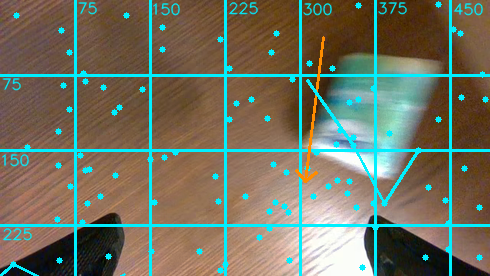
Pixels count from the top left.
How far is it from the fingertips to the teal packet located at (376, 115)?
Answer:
12.6 centimeters.
